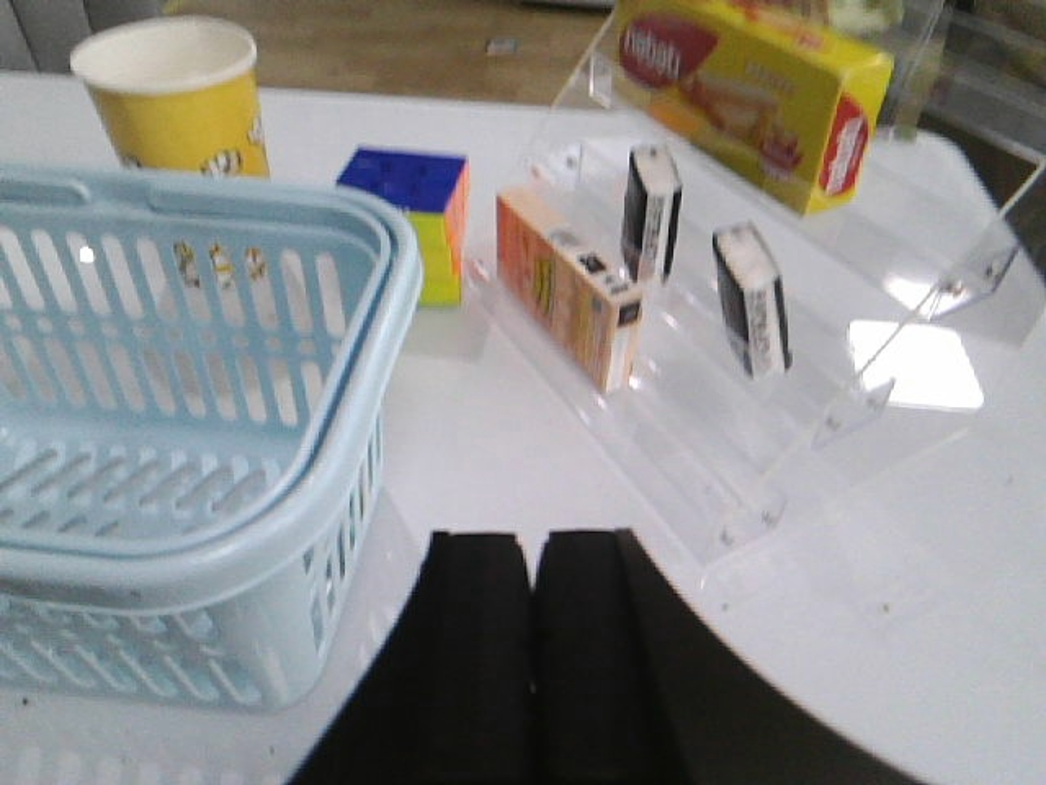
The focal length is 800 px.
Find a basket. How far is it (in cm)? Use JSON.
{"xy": [201, 331], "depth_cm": 45.2}
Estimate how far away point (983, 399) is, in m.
0.567
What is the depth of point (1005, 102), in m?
0.398
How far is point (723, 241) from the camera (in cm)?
44.2
